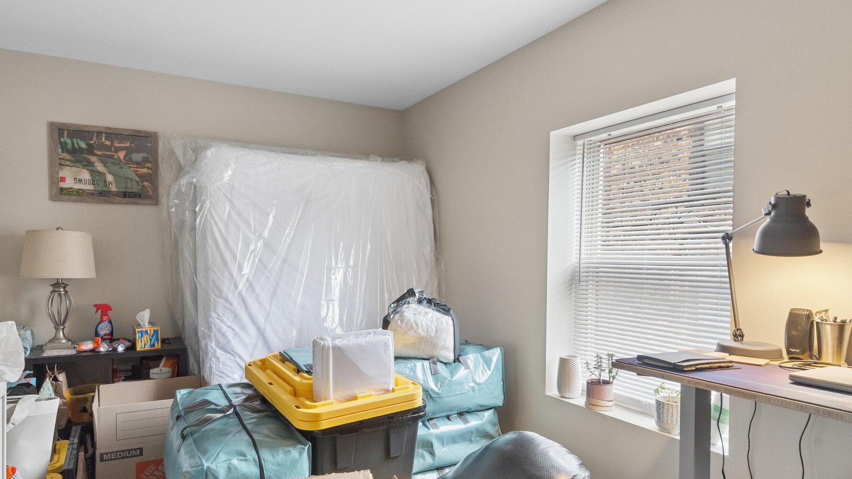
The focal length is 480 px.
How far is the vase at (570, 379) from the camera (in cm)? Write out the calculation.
Endpoints: (569, 354), (569, 398)
True span ≈ 21.7 cm
Span in pixels = 398 − 354 = 44 px
Depth = focal length × true span ÷ span in pixels = 480 × 21.7 ÷ 44 = 236.7 cm
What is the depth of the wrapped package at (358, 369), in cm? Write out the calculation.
Endpoints: (312, 365), (393, 365)
True span ≈ 32.3 cm
Span in pixels = 393 − 312 = 81 px
Depth = focal length × true span ÷ span in pixels = 480 × 32.3 ÷ 81 = 191.4 cm
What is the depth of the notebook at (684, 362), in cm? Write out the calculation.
Endpoints: (638, 361), (731, 361)
True span ≈ 25.5 cm
Span in pixels = 731 − 638 = 93 px
Depth = focal length × true span ÷ span in pixels = 480 × 25.5 ÷ 93 = 131.6 cm
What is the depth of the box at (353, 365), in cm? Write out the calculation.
Endpoints: (312, 365), (394, 365)
True span ≈ 32.4 cm
Span in pixels = 394 − 312 = 82 px
Depth = focal length × true span ÷ span in pixels = 480 × 32.4 ÷ 82 = 189.7 cm
